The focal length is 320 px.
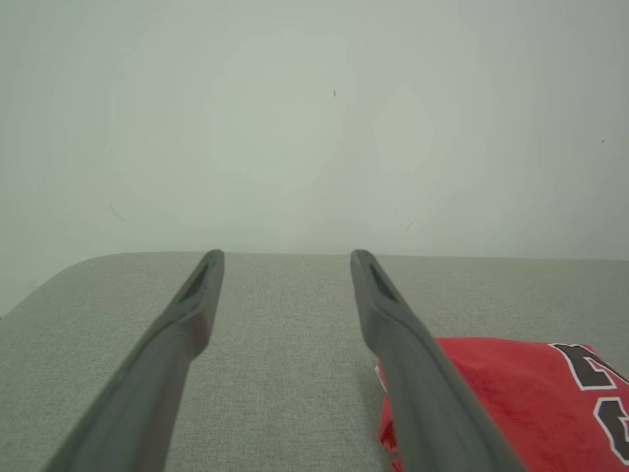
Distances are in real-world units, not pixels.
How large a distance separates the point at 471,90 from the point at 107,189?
0.67m

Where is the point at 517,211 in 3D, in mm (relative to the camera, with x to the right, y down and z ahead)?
(413, -50, 676)

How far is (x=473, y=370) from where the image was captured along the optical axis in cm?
21.9

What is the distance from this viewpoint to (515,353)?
23.6 centimetres

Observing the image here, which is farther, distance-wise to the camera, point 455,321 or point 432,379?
point 455,321

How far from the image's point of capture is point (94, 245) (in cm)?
57.3

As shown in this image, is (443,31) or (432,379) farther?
(443,31)

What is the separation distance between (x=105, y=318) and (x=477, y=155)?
2.156 feet

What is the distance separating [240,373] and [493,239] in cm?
62.5

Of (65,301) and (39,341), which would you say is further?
(65,301)

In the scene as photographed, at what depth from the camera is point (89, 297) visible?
13.48 inches

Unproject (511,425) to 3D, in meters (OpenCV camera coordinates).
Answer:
(0.126, 0.121, 0.202)

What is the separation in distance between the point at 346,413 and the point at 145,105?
54.2 centimetres

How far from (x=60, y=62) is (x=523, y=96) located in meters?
0.79

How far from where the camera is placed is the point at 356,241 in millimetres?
650

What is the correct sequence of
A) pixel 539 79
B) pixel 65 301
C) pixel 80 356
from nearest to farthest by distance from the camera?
1. pixel 80 356
2. pixel 65 301
3. pixel 539 79

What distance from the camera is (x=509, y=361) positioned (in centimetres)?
22.9

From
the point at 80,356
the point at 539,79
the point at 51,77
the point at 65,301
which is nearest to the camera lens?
the point at 80,356

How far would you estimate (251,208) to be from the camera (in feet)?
1.95

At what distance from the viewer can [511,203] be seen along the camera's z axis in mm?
667

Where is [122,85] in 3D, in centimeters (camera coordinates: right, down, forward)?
(-31.3, -24.8, 49.1)

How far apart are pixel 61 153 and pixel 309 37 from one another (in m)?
0.47

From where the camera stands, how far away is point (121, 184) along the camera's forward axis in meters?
0.54
